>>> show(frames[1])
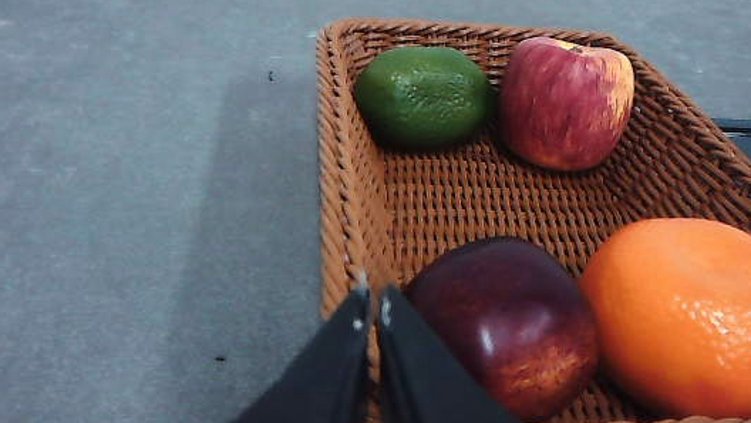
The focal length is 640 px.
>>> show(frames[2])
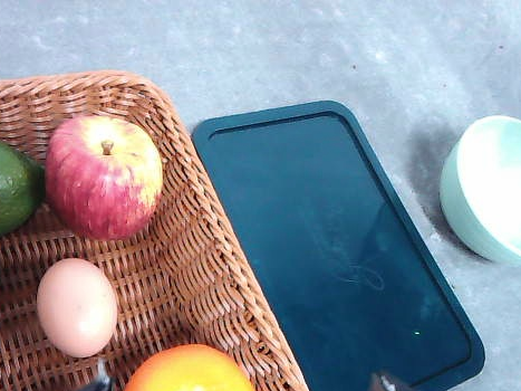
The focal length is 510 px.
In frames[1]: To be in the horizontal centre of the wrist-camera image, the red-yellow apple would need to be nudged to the left.
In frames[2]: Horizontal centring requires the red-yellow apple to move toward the right.
